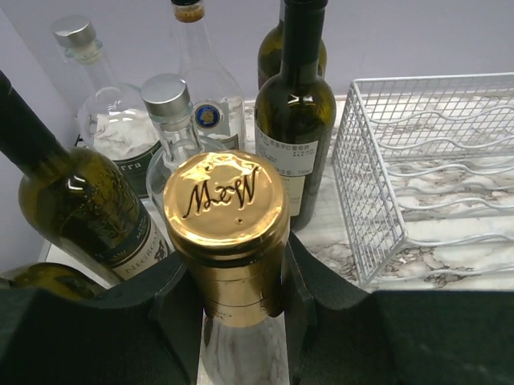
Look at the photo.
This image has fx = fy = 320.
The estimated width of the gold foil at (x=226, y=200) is 1.3 in.
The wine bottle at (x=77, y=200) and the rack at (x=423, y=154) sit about 18.8 in from each other.
